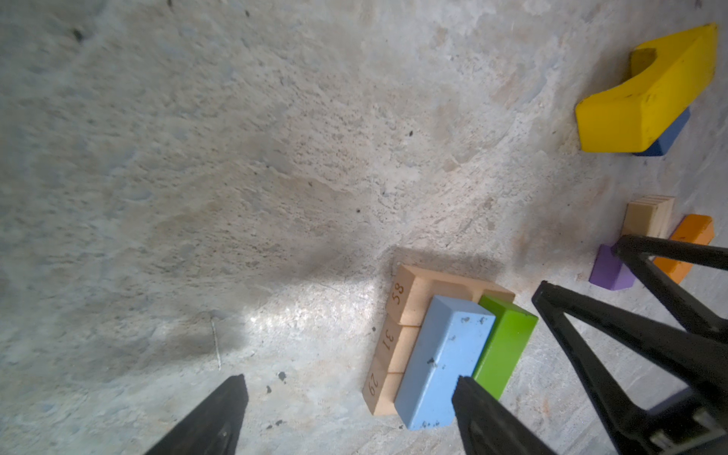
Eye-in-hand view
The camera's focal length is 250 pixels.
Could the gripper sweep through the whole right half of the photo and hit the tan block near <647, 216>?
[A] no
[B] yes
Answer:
[B] yes
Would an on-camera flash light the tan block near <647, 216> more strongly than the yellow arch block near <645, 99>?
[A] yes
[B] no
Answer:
[B] no
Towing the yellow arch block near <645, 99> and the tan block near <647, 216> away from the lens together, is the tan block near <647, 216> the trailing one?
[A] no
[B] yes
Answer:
[A] no
